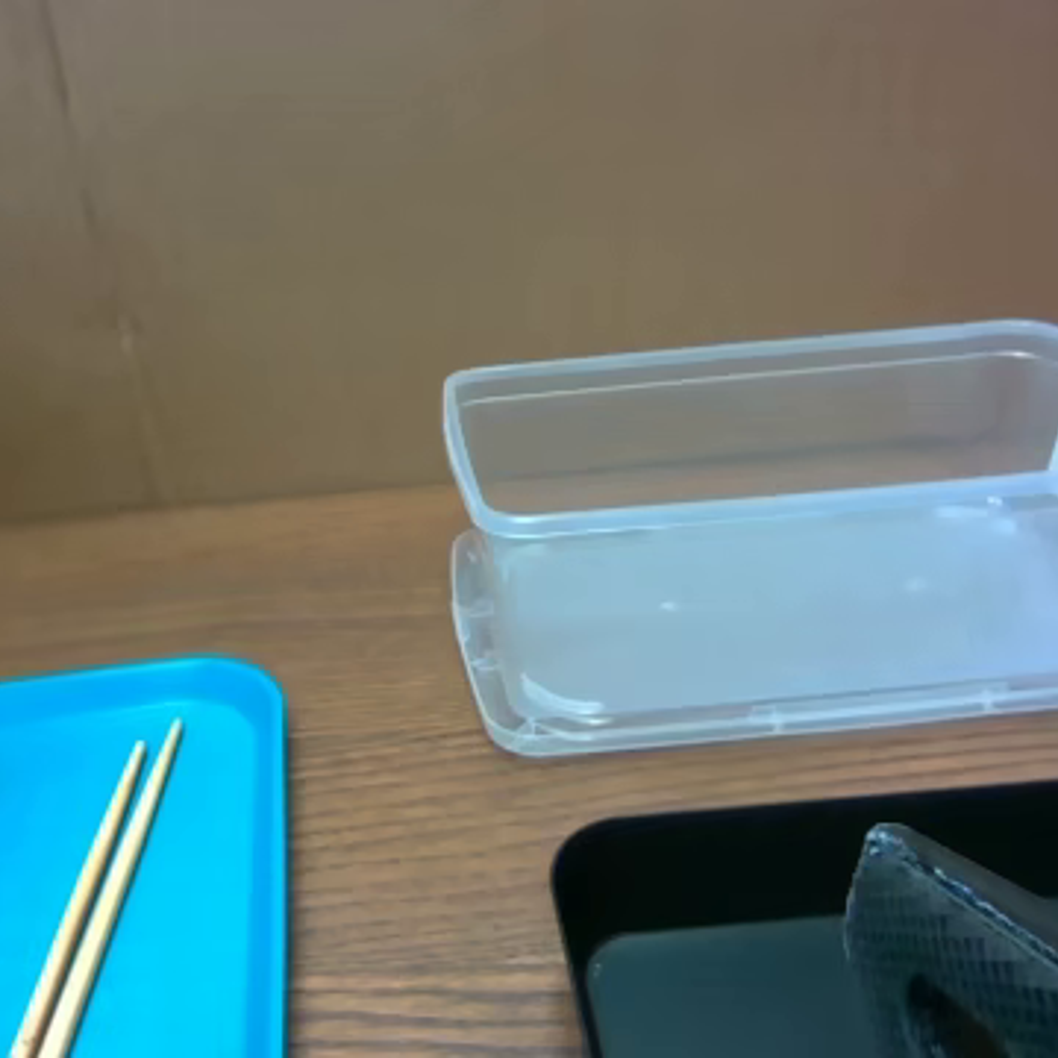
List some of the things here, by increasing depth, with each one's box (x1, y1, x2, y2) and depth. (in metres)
1. wooden chopstick: [38, 720, 182, 1058], 0.293 m
2. wooden chopstick: [9, 741, 144, 1058], 0.307 m

